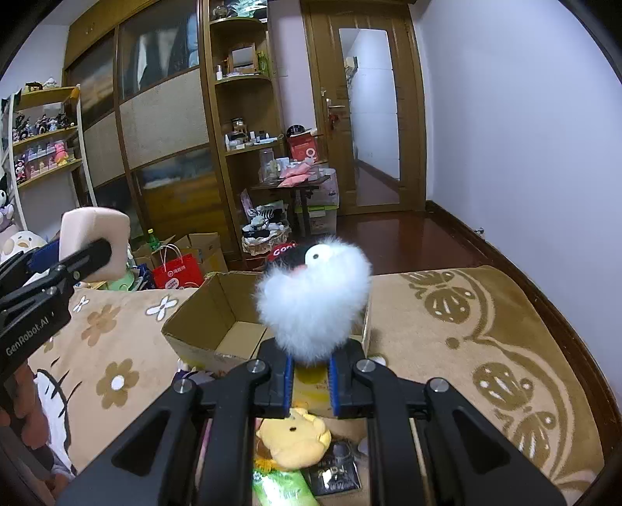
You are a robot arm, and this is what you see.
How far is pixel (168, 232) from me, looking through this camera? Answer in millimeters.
roughly 1496 millimeters
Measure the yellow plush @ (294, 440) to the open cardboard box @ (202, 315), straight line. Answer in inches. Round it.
roughly 9 inches
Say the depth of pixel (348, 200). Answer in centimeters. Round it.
roughly 201 centimeters
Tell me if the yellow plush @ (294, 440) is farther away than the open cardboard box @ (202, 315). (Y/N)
N
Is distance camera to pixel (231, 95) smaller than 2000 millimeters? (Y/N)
Y
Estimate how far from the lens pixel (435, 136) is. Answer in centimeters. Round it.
roughly 162 centimeters
